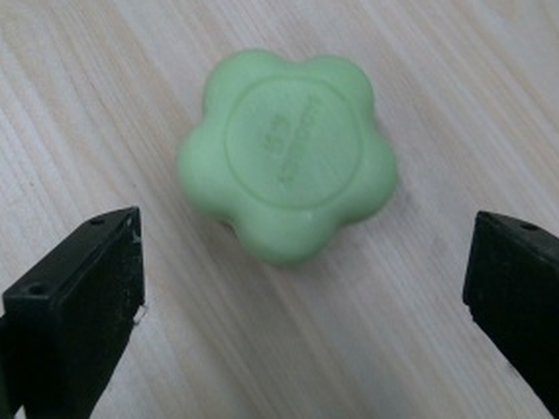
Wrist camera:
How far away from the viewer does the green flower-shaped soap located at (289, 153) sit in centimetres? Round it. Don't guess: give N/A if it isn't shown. 12 centimetres
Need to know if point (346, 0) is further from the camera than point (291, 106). yes
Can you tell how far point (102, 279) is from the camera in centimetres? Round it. 7 centimetres
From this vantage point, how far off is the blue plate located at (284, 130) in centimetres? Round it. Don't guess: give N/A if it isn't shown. N/A
